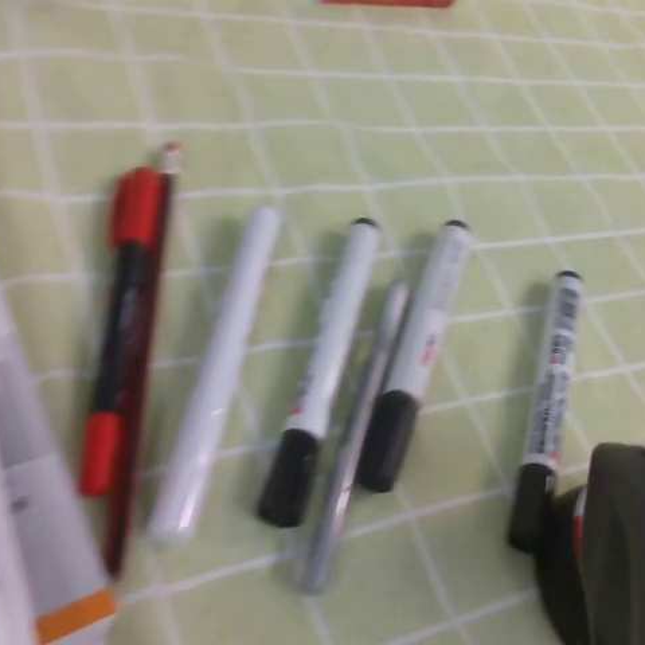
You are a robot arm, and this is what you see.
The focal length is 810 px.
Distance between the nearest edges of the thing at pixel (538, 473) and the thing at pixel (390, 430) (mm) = 43
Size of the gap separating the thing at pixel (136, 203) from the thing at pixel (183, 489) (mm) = 15
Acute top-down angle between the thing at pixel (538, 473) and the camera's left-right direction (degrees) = 71
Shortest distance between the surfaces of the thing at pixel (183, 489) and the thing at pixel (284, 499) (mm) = 17
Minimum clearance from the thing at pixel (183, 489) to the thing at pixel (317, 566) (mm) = 38
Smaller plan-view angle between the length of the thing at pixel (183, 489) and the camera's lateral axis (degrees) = 80
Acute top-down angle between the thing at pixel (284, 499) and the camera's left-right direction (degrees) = 76
